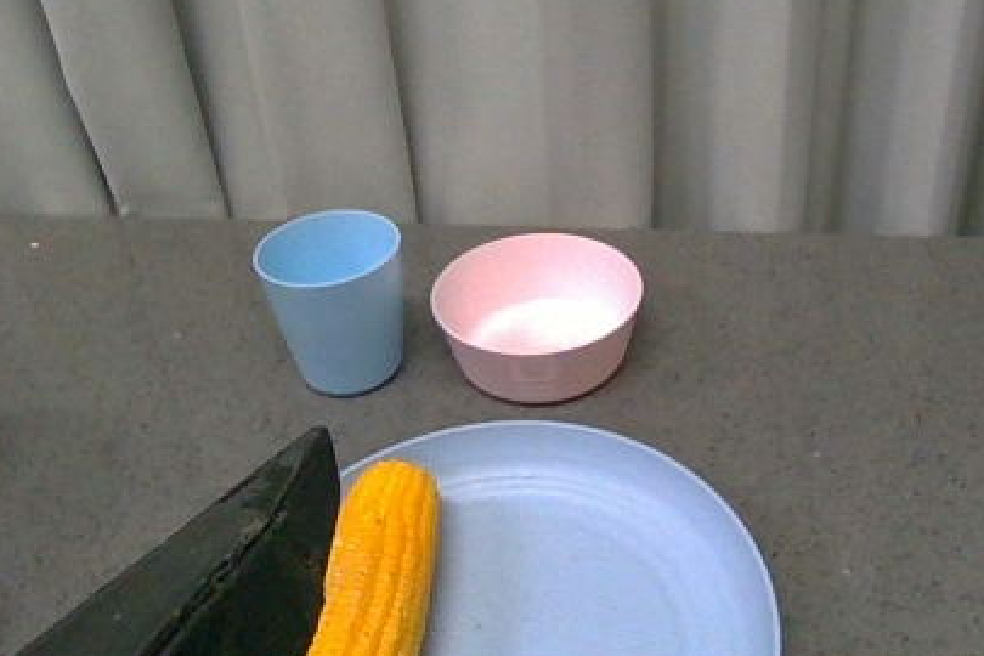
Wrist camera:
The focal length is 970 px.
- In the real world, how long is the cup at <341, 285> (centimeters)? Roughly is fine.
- 10 centimeters.
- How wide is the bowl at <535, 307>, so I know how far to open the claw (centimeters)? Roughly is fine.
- 11 centimeters.
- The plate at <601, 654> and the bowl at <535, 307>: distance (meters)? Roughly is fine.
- 0.25 meters.
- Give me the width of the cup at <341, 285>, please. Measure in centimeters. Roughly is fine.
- 7 centimeters.
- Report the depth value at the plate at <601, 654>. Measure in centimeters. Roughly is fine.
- 39 centimeters.
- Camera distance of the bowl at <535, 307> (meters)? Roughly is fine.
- 0.60 meters.
